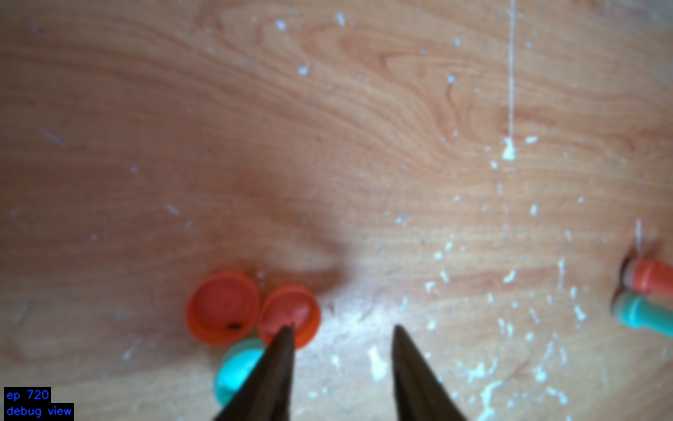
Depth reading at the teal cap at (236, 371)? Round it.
10 cm
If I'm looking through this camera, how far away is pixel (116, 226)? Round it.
9 cm
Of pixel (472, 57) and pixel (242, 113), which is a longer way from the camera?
Pixel (472, 57)
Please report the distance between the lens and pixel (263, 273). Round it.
10 cm
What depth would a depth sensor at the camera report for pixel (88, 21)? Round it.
8 cm
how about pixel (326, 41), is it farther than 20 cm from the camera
No
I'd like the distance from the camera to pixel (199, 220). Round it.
9 cm
